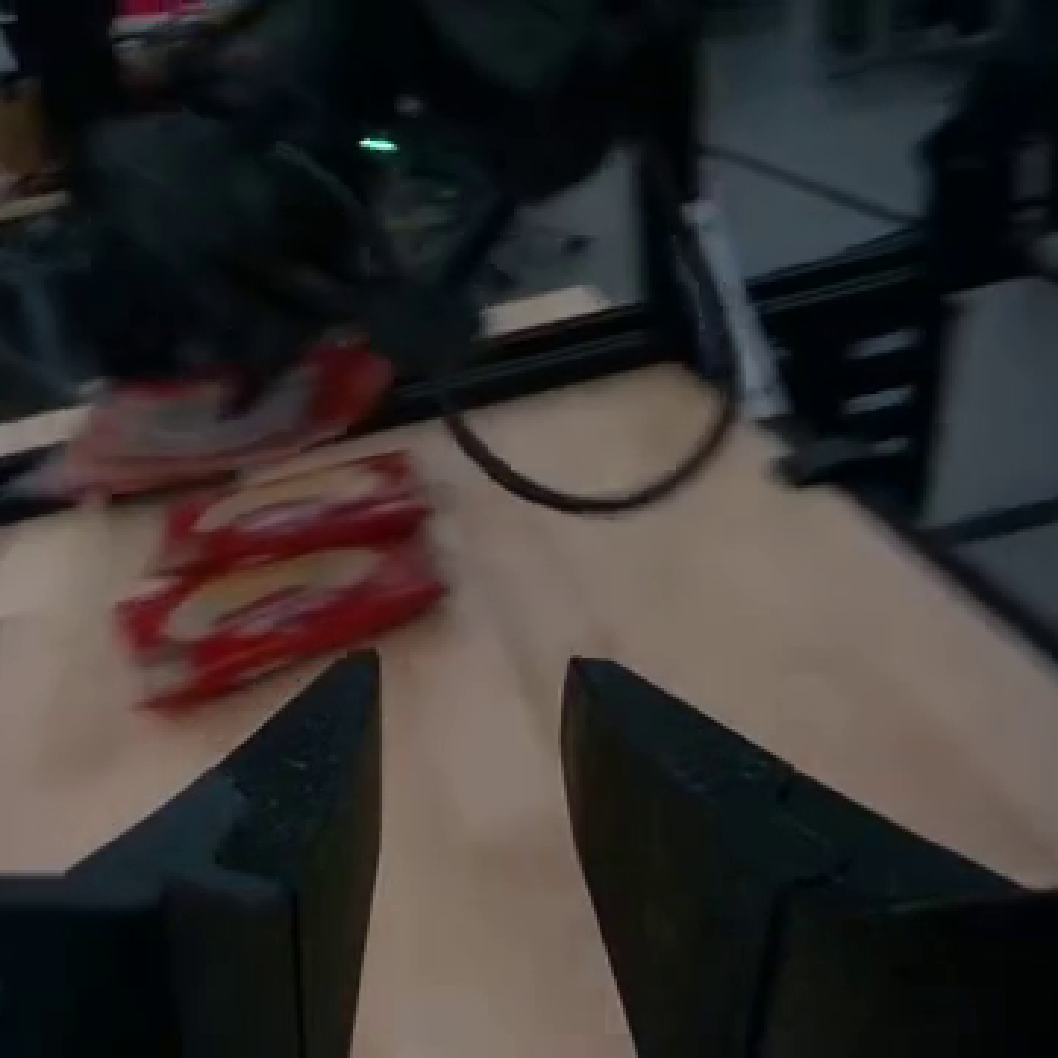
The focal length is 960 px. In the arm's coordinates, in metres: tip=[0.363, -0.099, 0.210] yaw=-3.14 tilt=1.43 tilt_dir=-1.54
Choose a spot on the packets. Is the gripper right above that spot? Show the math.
Packets: pixel (277, 574)
Going straight down, the gripper lands: below the image
Offset right in the image ≈ -0.107 m
Offset up in the image ≈ 0.353 m
Image right, in the arm's axes = (cos(yaw), sin(yaw)) = (cos(-3.14), sin(-3.14)) = (-1.000, -0.002)
Image up, in the arm's axes = (-sin(yaw), cos(yaw)) = (0.002, -1.000)
Move = offset right × image right + offset up × image up = -0.107 × (-1.000, -0.002) + 0.353 × (0.002, -1.000) = (0.108, -0.353) m
Goal = tip + move = (0.363, -0.099) + (0.108, -0.353) = (0.471, -0.452) m
Distance to move = √(0.108² + (-0.353)²) = 0.369 m
Lined up (within 0.02 m)? 0.369 ≥ 0.02, so no
